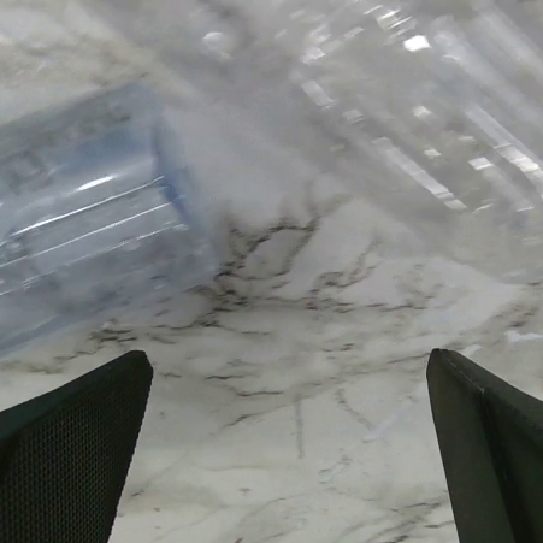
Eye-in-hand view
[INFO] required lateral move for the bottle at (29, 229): Left
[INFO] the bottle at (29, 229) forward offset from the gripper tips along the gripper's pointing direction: 4.1 centimetres
